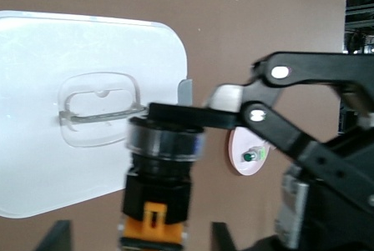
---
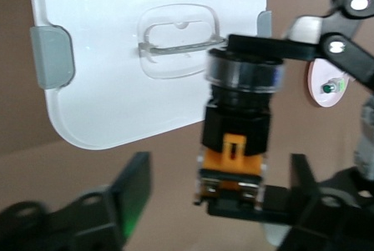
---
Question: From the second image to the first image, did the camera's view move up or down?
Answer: up

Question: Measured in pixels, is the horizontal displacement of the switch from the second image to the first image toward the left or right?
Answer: left

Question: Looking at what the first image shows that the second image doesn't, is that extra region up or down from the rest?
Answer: up

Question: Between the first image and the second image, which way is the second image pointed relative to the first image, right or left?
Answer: left

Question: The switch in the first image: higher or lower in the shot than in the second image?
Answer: lower

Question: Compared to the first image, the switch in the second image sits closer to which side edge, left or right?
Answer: right

